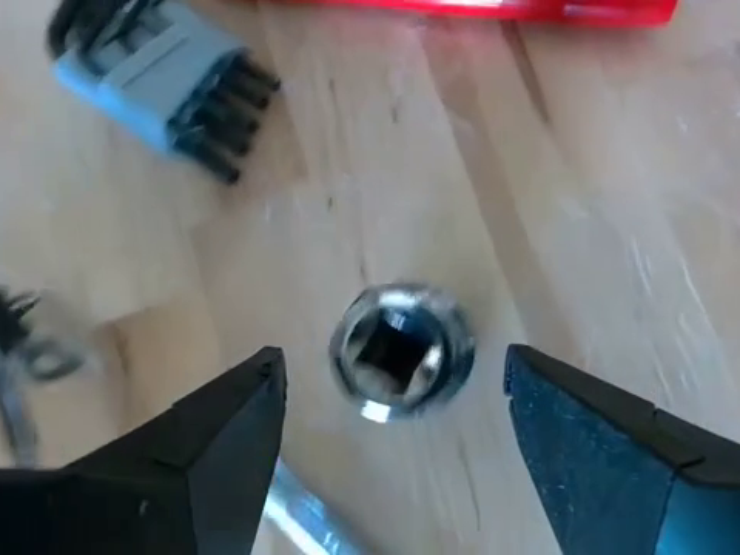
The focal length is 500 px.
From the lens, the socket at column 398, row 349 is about 0.09m away.
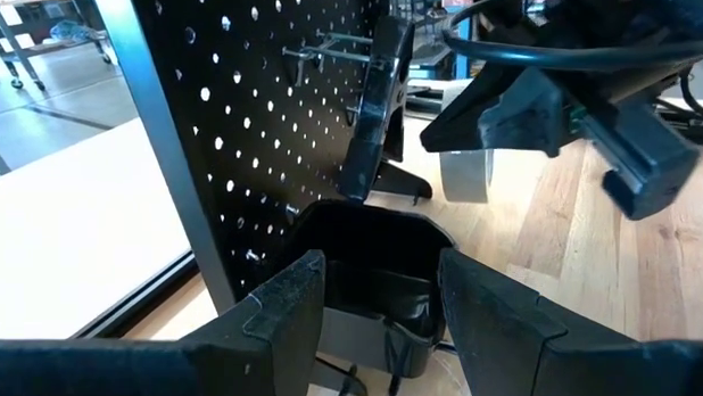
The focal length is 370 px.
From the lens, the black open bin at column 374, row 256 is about 0.28m away.
